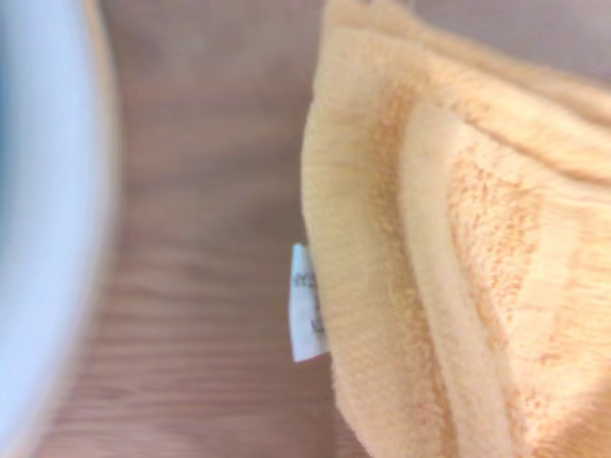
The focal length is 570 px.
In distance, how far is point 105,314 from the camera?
173 millimetres

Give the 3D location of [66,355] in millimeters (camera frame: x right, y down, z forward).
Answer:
(-73, 36, 170)

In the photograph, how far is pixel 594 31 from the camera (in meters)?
0.21

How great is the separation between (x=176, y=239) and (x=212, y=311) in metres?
0.03

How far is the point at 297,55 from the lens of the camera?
0.18m

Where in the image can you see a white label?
[305,315]

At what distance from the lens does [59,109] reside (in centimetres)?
15.6

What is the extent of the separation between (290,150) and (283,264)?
3.7 centimetres

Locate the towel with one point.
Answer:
[458,239]

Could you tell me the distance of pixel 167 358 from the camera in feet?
0.58

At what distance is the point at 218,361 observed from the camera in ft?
0.59

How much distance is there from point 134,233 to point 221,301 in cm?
3.4

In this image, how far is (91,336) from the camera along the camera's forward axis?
0.565 feet

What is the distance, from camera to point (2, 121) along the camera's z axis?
6.06 inches

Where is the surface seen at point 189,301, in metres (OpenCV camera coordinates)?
(-0.039, 0.022, 0.179)

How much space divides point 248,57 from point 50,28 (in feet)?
0.18
